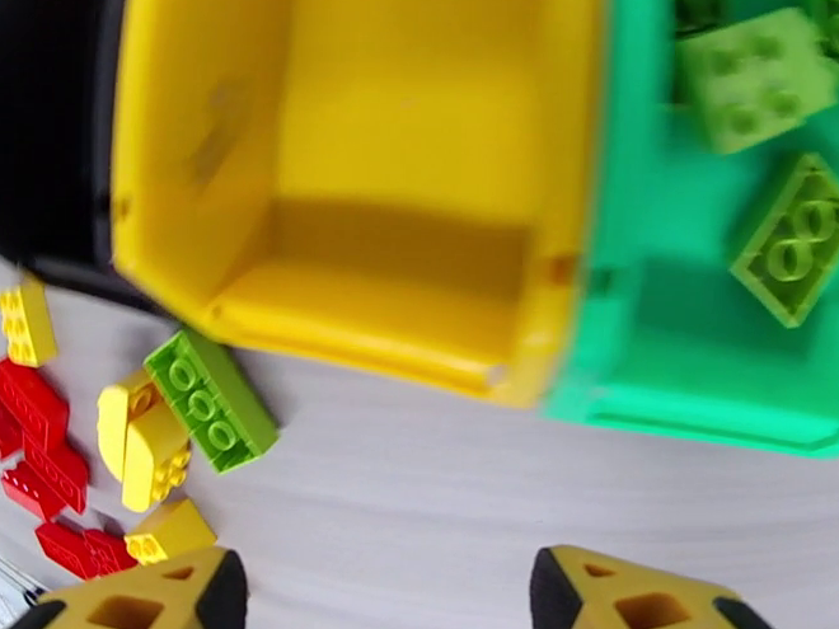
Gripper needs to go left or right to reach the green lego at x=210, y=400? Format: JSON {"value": "left"}
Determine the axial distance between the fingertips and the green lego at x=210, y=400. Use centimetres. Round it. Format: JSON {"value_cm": 12}
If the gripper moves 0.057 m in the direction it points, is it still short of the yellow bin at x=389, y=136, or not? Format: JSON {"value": true}
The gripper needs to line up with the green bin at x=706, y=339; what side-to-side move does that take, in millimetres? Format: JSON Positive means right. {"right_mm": 106}
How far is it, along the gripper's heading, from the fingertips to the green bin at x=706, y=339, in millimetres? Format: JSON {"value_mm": 85}
